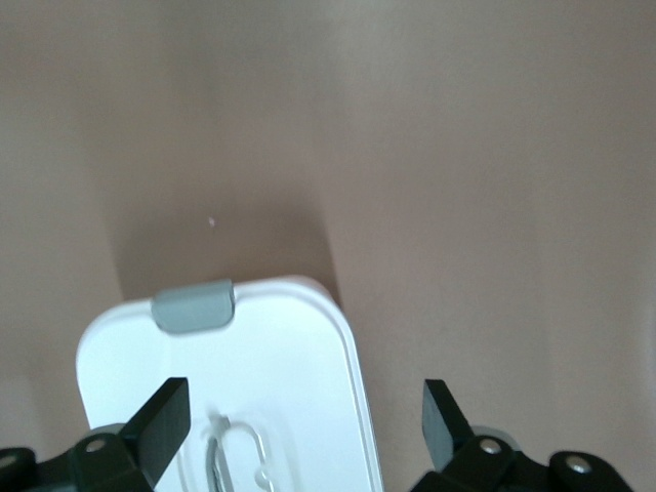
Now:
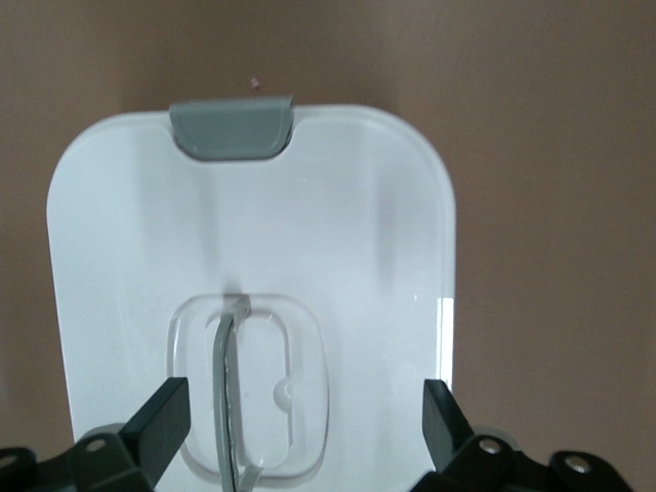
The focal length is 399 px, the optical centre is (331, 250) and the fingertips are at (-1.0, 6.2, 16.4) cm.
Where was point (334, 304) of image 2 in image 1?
[285, 414]
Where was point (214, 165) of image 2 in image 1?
[186, 337]
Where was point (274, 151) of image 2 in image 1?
[224, 321]
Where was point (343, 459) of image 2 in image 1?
out of view
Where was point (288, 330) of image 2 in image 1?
[258, 434]
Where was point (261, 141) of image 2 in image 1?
[215, 317]
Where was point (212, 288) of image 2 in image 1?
[200, 414]
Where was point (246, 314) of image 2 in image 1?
[226, 428]
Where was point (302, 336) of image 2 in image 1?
[268, 437]
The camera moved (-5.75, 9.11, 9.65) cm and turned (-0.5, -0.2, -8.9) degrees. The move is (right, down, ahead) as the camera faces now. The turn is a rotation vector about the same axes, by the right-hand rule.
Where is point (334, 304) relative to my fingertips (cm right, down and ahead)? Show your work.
Same point in image 1: (285, 414)
Lens distortion: small
Without the rotation = (285, 414) rotated by (0.5, 0.2, 8.9) degrees = (262, 401)
Parallax in y = 401 − 304 = 97 px
Pixels from centre = 401 − 250 = 151 px
Depth = (focal length × move down − pixels from centre × move ahead) ÷ parallax = (399 × 9.11 − 151 × 9.65) ÷ 97 = (3634.89 − 1457.15) ÷ 97 = 2177.74 ÷ 97 = 22.5 cm
Right of the camera = (x − centre x) × depth ÷ focal length = (334 − 331) × 22.5 ÷ 399 = 0.2 cm
Down from the camera = (y − centre y) × depth ÷ focal length = (304 − 250) × 22.5 ÷ 399 = 3.0 cm
From the fingertips = (right, down, depth) − fingertips = (0.2, 3.0, 22.5) − (-1.0, 6.2, 16.4) = (1.2, -3.2, 6.1) cm
Between the fingers? no
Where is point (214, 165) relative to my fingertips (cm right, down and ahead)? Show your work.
Same point in image 1: (186, 337)
Lens distortion: small
Without the rotation = (186, 337) rotated by (0.5, 0.2, 8.9) degrees = (176, 310)
Parallax in y = 310 − 165 = 145 px
Pixels from centre = 310 − 250 = 60 px
Depth = (focal length × move down − pixels from centre × move ahead) ÷ parallax = (399 × 9.11 − 60 × 9.65) ÷ 145 = (3634.89 − 579) ÷ 145 = 3055.89 ÷ 145 = 21.1 cm
Right of the camera = (x − centre x) × depth ÷ focal length = (214 − 331) × 21.1 ÷ 399 = -6.2 cm
Down from the camera = (y − centre y) × depth ÷ focal length = (165 − 250) × 21.1 ÷ 399 = -4.5 cm
From the fingertips = (right, down, depth) − fingertips = (-6.2, -4.5, 21.1) − (-1.0, 6.2, 16.4) = (-5.2, -10.7, 4.7) cm
Between the fingers? no
